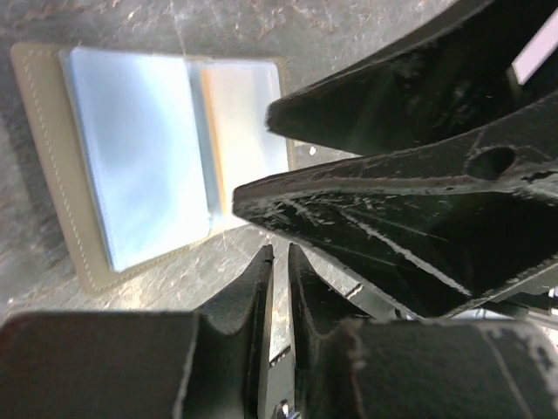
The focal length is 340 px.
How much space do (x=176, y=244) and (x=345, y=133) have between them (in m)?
0.109

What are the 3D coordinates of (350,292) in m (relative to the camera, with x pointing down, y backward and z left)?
(0.084, -0.347, -0.067)

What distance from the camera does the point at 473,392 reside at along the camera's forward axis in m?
0.029

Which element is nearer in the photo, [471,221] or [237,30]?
[471,221]

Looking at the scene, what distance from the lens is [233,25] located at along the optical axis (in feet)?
0.674

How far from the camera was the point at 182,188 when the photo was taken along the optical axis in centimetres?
18.8

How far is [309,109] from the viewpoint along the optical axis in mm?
139

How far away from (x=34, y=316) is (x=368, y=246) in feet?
0.318

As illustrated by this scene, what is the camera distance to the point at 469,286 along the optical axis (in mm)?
101

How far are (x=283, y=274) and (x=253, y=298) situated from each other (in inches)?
7.25

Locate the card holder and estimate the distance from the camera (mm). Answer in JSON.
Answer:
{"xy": [140, 157], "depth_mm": 171}

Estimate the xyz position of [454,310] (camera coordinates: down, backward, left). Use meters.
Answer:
(0.032, -0.109, -0.055)

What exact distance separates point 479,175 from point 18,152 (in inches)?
6.57

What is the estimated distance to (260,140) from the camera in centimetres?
21.9

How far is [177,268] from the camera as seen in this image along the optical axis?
0.201 meters

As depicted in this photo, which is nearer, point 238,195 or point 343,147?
point 238,195

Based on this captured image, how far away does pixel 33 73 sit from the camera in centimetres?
14.0

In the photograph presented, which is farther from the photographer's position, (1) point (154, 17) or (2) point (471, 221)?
(1) point (154, 17)

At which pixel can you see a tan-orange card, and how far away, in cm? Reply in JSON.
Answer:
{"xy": [240, 122], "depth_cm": 20.6}
